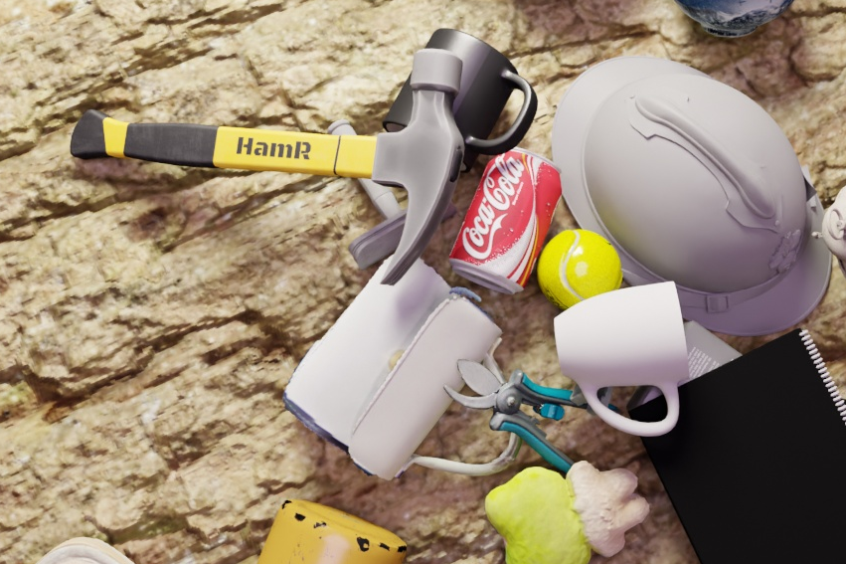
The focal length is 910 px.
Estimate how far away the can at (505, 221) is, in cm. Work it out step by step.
Opposite edges: (535, 153), (482, 285)
Physical span ≈ 11.2 cm
Apparent span = √((535 − 482)² + (285 − 153)²) = 142 px
Distance = focal length × physical span ÷ apparent span = 910 × 11.2 ÷ 142 = 71.8 cm
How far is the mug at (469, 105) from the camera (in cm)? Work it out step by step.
Opposite edges: (410, 75), (521, 139)
Physical span ≈ 10.0 cm
Apparent span = √((521 − 410)² + (139 − 75)²) = 128 px
Distance = focal length × physical span ÷ apparent span = 910 × 10.0 ÷ 128 = 71.1 cm
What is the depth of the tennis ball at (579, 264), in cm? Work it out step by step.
Opposite edges: (536, 270), (622, 270)
Physical span ≈ 6.7 cm
Apparent span = 622 − 536 = 86 px
Distance = focal length × physical span ÷ apparent span = 910 × 6.7 ÷ 86 = 70.9 cm
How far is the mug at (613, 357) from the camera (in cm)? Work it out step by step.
Opposite edges: (638, 286), (638, 436)
Physical span ≈ 10.9 cm
Apparent span = 436 − 286 = 150 px
Distance = focal length × physical span ÷ apparent span = 910 × 10.9 ÷ 150 = 66.1 cm
